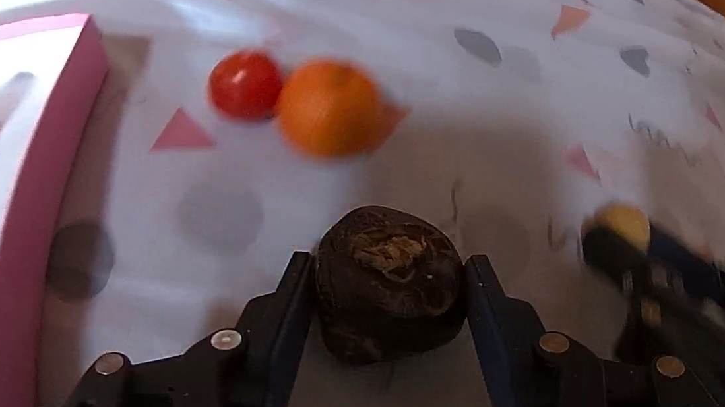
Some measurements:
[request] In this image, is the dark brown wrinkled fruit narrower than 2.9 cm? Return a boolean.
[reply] false
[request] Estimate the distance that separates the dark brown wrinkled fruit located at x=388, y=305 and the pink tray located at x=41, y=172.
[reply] 12.0 cm
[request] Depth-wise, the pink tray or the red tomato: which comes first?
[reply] the pink tray
